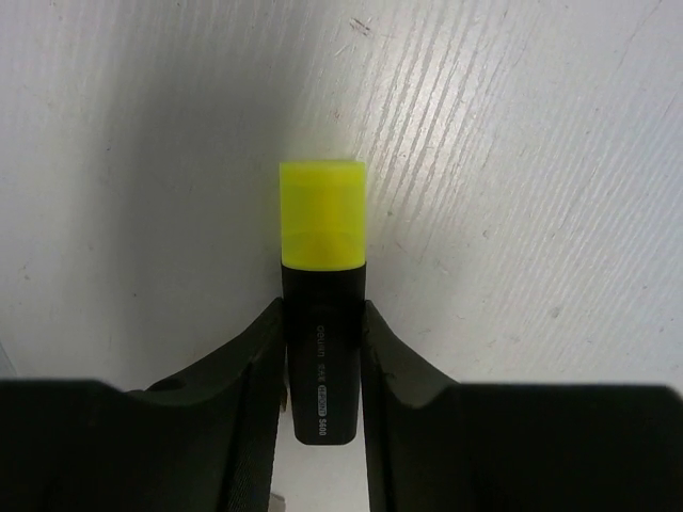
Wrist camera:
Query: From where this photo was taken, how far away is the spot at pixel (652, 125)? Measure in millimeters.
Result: 136 mm.
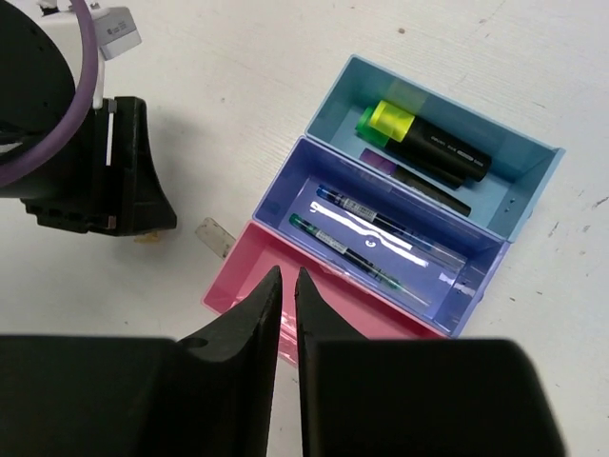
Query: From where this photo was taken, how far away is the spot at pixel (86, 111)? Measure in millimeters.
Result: 173 mm.
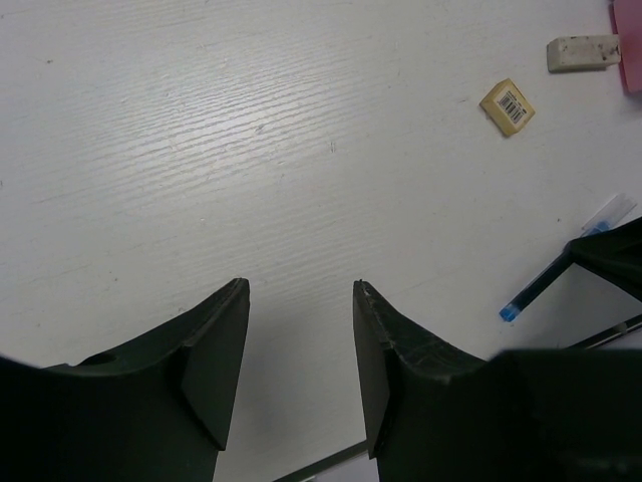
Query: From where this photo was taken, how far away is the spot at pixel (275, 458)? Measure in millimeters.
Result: 267 mm.
